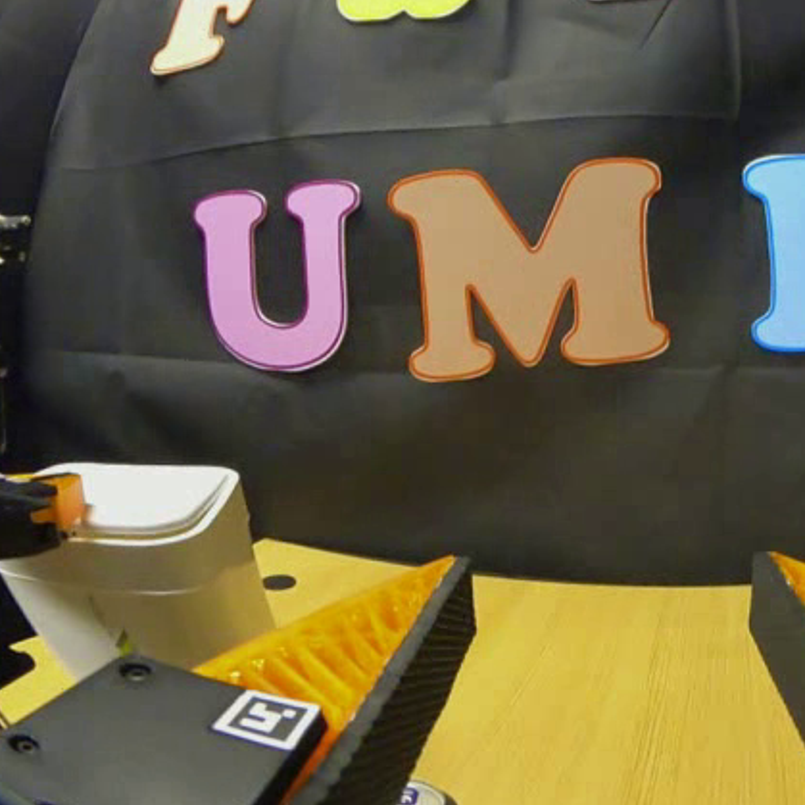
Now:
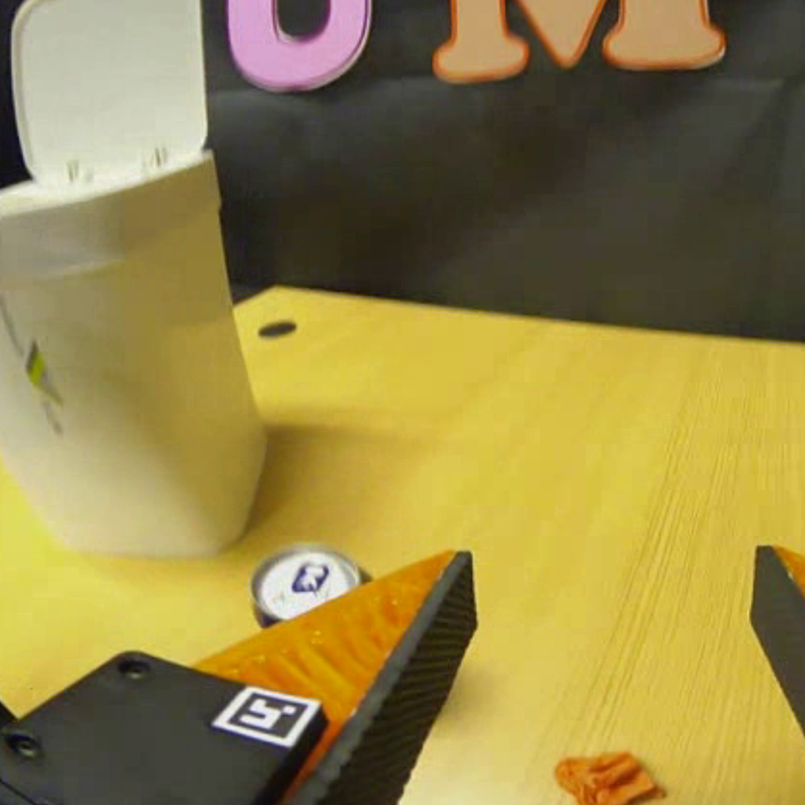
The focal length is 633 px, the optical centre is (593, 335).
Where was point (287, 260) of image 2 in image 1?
[278, 525]
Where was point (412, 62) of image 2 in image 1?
[388, 357]
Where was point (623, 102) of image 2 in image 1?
[582, 392]
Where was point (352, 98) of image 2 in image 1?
[332, 384]
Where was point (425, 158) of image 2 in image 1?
[404, 442]
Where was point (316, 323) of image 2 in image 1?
[313, 578]
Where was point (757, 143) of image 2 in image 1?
[703, 423]
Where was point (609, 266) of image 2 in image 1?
[579, 537]
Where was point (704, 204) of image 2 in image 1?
[659, 480]
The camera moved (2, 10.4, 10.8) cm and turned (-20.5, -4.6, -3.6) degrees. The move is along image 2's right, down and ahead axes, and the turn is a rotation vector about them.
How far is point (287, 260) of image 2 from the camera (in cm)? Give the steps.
Match in image 1: (278, 525)
Lens distortion: too large to triangulate
Depth by eye ≈ 88.8 cm
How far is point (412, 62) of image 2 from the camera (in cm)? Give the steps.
Match in image 1: (388, 357)
Lens distortion: too large to triangulate
Depth by eye ≈ 71.5 cm
